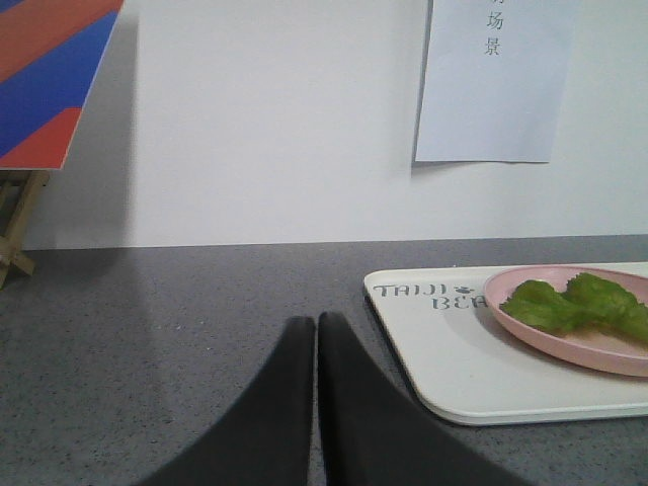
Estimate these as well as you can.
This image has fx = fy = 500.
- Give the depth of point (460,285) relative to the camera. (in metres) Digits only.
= 0.55
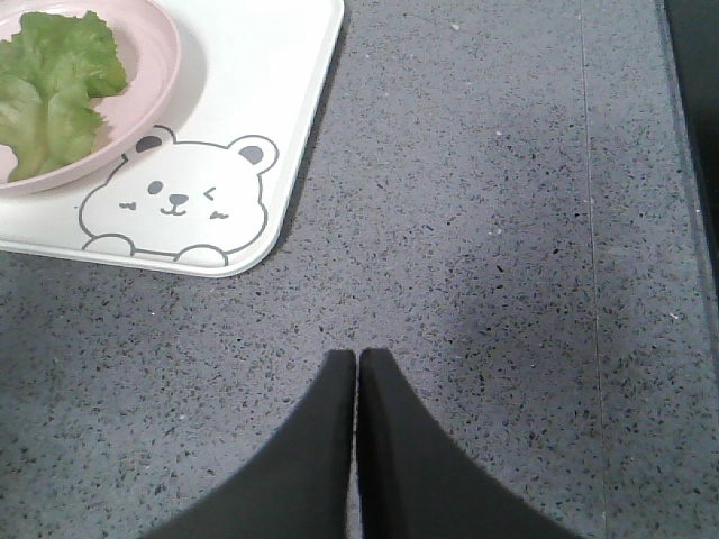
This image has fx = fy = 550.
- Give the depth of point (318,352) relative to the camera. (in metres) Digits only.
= 0.28
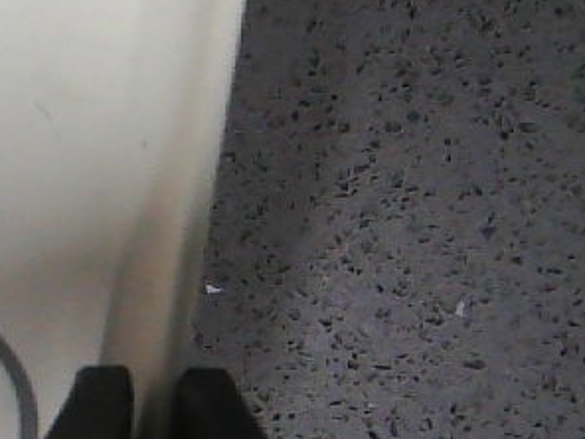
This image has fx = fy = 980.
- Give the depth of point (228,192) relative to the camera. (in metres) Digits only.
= 0.25
